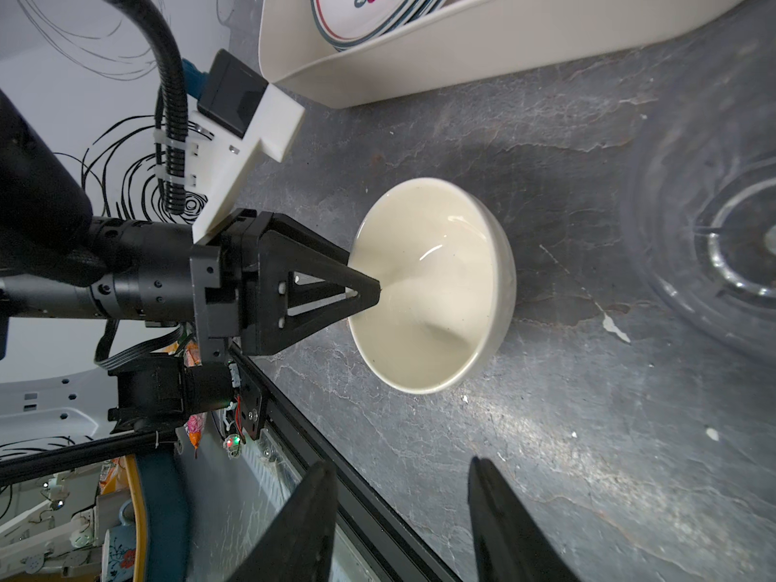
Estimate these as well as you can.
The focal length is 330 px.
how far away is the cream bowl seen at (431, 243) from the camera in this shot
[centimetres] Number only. 22.3
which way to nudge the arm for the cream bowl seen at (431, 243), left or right right
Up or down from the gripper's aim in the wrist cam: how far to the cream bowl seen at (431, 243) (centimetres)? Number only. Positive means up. +1.3
